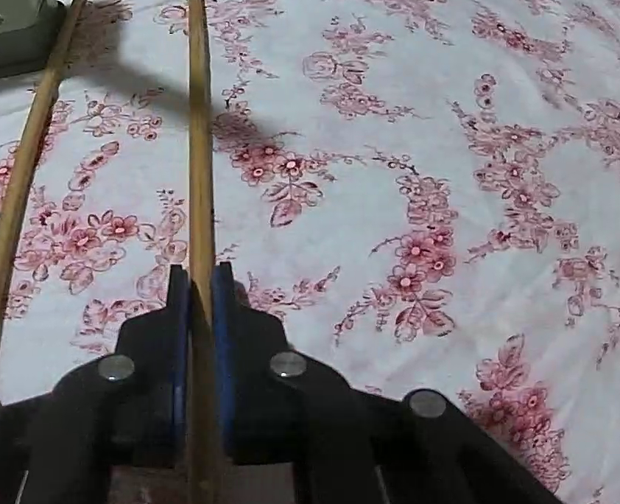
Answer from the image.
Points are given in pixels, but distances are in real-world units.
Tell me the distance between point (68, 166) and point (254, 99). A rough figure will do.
About 8 cm

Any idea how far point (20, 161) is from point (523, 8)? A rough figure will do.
About 29 cm

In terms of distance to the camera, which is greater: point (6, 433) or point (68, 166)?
Point (68, 166)

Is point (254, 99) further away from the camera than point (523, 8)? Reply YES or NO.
NO

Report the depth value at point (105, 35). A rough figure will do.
About 18 cm

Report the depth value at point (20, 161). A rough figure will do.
About 14 cm

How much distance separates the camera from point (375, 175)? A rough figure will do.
About 16 cm

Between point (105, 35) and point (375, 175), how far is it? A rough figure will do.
About 14 cm

